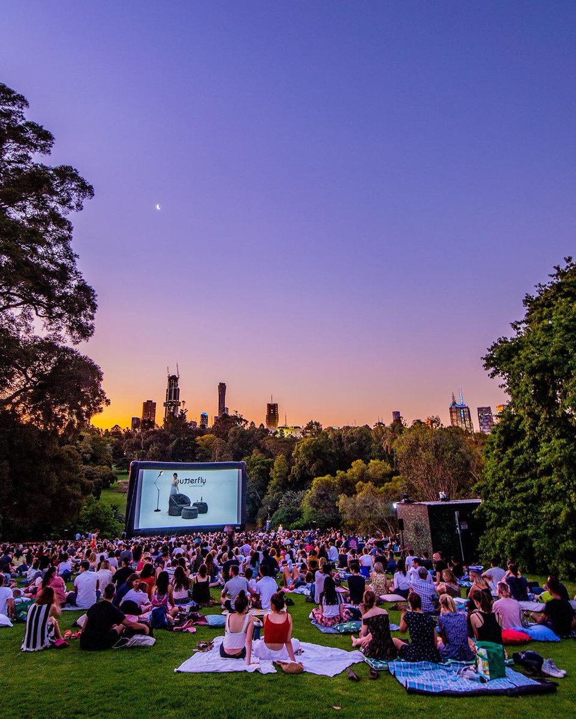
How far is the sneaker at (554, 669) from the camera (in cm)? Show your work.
Edges: (542, 663), (566, 675)
True size across the line of sight ≈ 29.3 cm
Apparent size = √((566 − 542)² + (675 − 663)²) = 27 px
Focal length ≈ 430 px
Depth = focal length × true size / apparent size = 430 × 29.3 / 27 = 466.6 cm
